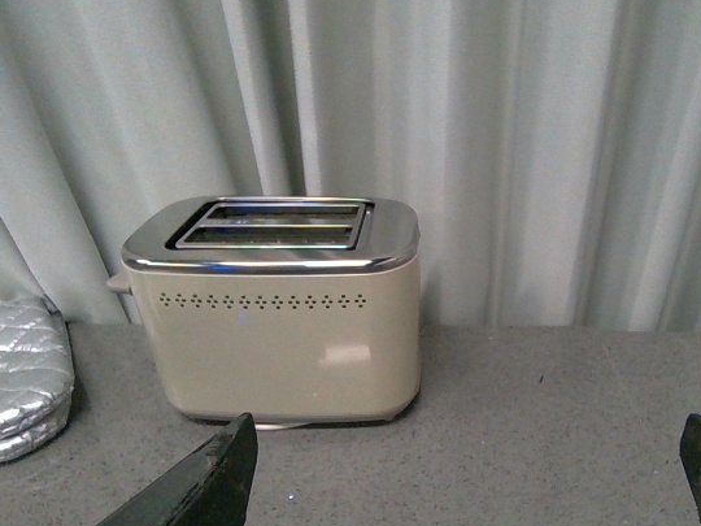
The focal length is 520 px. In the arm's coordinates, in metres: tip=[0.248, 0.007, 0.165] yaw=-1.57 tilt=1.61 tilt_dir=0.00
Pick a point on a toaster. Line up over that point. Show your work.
Toaster: at (278, 301)
Spot straight below the gripper: below the picture
Gap right in the picture ≈ -0.122 m
Gap up in the picture ≈ 0.292 m
Picture right, in the arm's axes = (cos(yaw), sin(yaw)) = (cos(-1.57), sin(-1.57)) = (0.001, -1.000)
Picture up, in the arm's axes = (-sin(yaw), cos(yaw)) = (1.000, 0.001)
Move = gap right × picture right + gap up × picture up = -0.122 × (0.001, -1.000) + 0.292 × (1.000, 0.001) = (0.292, 0.122) m
Target = tip + move = (0.248, 0.007) + (0.292, 0.122) = (0.540, 0.129) m
Distance to move = √(0.292² + 0.122²) = 0.316 m
Lined up to begin with (within 0.02 m)? 0.316 ≥ 0.02, so no
